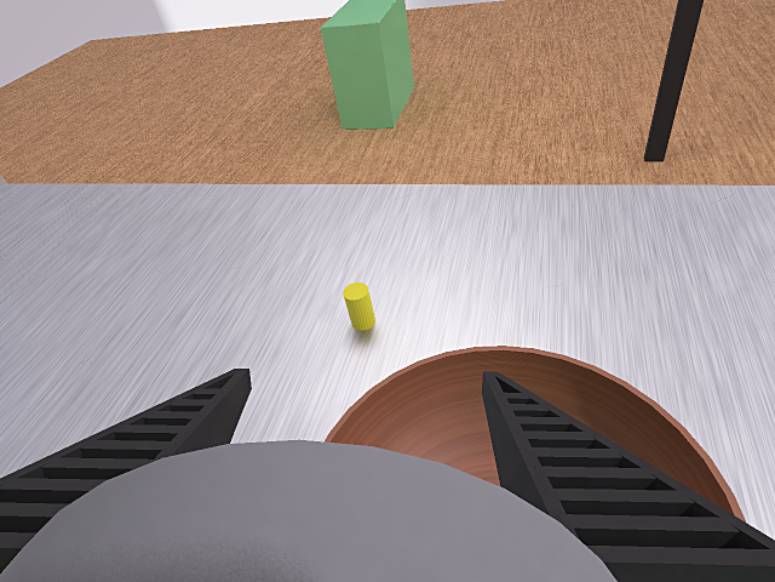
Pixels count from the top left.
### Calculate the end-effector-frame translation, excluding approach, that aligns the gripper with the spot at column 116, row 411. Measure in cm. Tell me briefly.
About 17.9cm to the left and 11.8cm down.

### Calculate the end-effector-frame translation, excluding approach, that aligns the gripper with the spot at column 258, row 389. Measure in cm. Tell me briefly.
About 8.4cm to the left and 10.2cm down.

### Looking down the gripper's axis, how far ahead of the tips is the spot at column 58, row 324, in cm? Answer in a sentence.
The spot at column 58, row 324 is 24.4cm ahead.

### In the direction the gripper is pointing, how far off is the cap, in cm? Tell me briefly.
Roughly 19.0cm.

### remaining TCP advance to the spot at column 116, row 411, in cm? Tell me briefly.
15.7cm from the fingertips.

